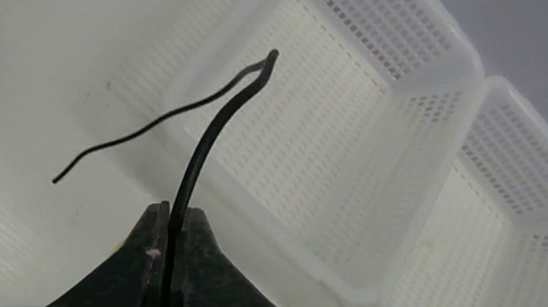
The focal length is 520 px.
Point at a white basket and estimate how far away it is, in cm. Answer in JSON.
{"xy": [337, 158], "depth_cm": 59.2}
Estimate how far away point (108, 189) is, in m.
0.474
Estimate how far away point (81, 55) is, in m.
0.491
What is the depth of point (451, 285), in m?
0.623
